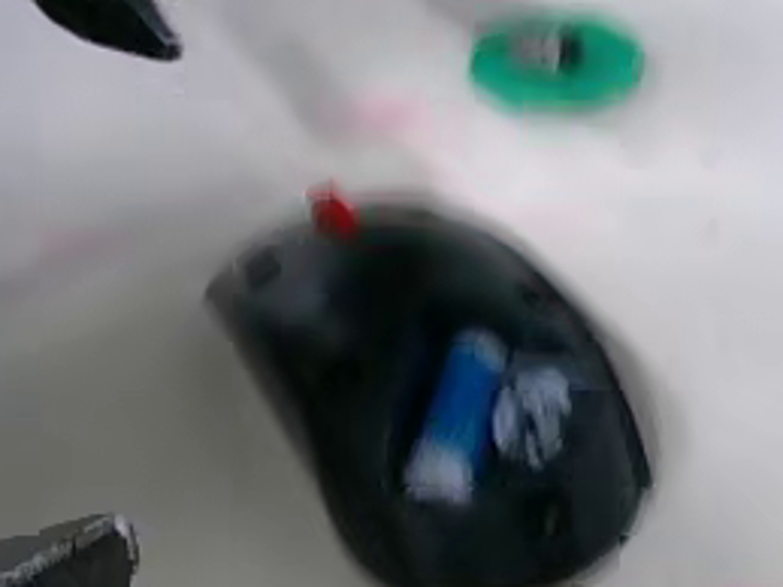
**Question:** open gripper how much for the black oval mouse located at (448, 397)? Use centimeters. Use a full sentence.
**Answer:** Width-wise, the black oval mouse located at (448, 397) comes in at 5.6 cm.

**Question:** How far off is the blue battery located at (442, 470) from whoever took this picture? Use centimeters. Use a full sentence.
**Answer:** The blue battery located at (442, 470) is at a depth of 19.7 cm.

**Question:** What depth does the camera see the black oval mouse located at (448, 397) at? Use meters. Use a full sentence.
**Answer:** Looking through the camera, the black oval mouse located at (448, 397) is about 0.204 m away.

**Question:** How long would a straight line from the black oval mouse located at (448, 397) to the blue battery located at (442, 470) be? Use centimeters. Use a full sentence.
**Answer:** The 3D distance between the black oval mouse located at (448, 397) and the blue battery located at (442, 470) comes to 1.5 cm.

